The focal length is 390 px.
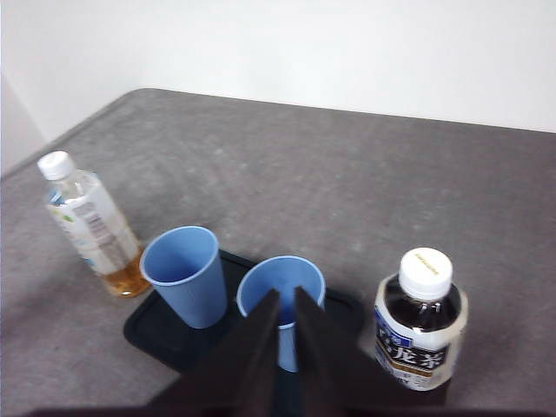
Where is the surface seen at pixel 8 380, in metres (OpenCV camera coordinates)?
(-0.333, 0.209, 0.469)

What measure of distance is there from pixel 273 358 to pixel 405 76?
693 mm

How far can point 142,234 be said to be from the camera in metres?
0.624

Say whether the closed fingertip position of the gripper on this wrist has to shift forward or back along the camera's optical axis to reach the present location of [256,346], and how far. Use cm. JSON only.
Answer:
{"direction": "back", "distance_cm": 3.8}

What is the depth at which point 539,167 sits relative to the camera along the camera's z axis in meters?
0.592

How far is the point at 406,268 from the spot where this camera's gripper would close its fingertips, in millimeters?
165

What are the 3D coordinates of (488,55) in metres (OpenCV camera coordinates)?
(0.319, -0.238, 0.616)

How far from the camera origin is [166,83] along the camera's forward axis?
3.247 ft

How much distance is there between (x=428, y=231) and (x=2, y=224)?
2.352 feet

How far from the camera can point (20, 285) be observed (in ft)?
1.908

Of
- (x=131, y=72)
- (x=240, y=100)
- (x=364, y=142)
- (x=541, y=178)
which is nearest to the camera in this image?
(x=541, y=178)

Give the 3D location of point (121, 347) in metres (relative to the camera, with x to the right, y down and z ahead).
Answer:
(-0.200, 0.171, 0.480)

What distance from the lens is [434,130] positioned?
70.5 centimetres

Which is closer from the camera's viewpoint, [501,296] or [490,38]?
[501,296]

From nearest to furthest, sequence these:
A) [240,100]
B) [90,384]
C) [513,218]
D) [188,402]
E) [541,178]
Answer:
[188,402] → [90,384] → [513,218] → [541,178] → [240,100]

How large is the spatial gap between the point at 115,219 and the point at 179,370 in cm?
18.8

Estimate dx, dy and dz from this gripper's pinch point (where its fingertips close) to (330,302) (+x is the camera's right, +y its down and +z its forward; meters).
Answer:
(0.055, 0.088, 0.357)

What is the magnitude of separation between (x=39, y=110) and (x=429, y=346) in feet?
4.879

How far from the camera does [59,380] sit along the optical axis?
45.9 centimetres

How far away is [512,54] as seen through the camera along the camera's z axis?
1.961ft

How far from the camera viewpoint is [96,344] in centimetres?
48.7

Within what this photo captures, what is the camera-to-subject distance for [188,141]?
31.93 inches

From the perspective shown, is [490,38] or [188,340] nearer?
[188,340]

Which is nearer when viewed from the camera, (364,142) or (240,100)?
(364,142)

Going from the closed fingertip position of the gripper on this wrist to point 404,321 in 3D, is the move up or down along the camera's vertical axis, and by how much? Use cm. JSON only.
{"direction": "down", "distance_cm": 5.0}

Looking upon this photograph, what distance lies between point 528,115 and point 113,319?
0.703 metres

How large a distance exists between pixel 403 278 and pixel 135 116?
0.830 m
